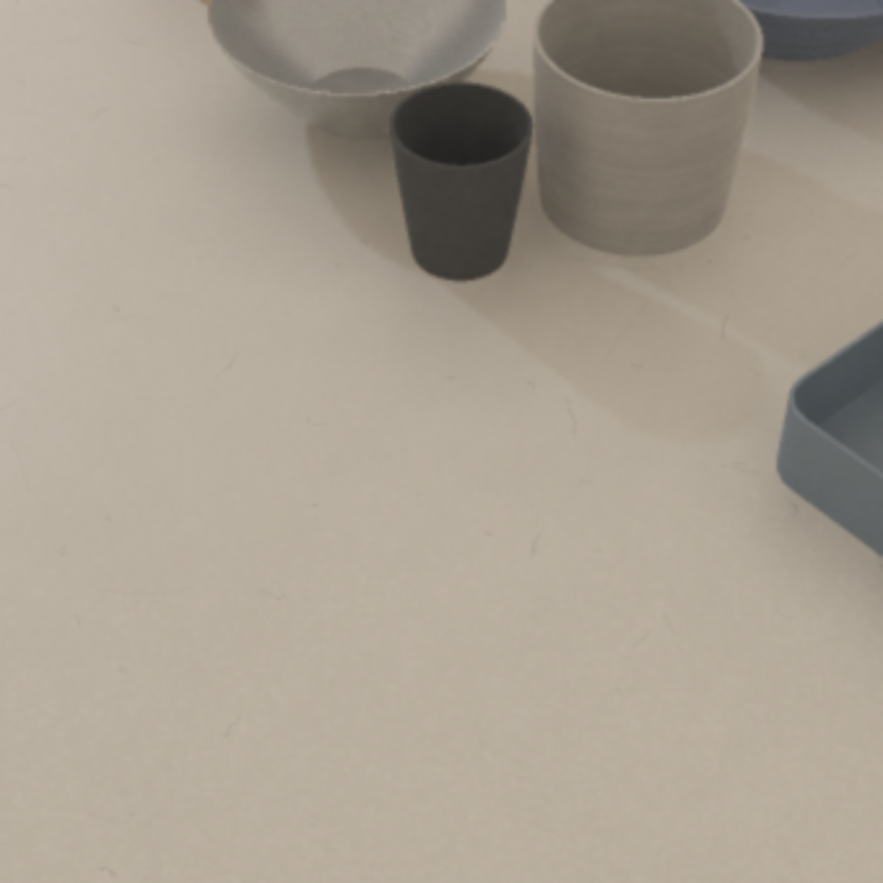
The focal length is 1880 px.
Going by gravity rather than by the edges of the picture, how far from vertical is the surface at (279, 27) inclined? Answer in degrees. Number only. 40
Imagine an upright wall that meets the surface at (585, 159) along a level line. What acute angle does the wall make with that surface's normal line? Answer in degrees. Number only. 86
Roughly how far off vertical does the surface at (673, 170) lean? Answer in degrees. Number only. 4
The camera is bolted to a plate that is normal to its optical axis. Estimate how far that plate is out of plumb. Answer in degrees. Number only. 46
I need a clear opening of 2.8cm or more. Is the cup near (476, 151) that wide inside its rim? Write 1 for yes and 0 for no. 1
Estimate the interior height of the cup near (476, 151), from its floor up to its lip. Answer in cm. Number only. 5.2
